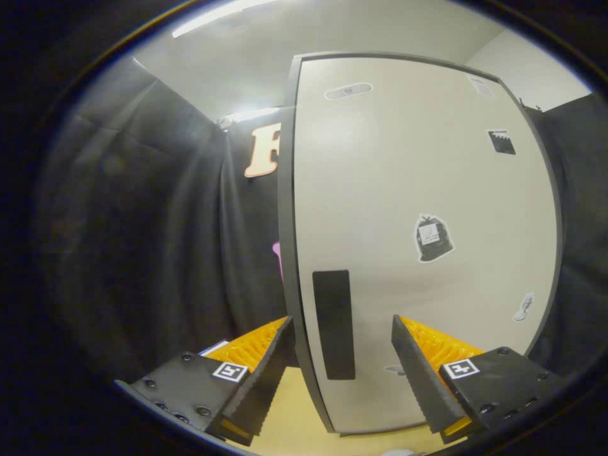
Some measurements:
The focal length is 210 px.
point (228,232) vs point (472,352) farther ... Point (228,232).
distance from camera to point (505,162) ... 143mm.
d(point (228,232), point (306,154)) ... 723mm.
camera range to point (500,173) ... 146mm.
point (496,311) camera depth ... 140mm.
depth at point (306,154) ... 213mm.
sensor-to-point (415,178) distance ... 178mm.
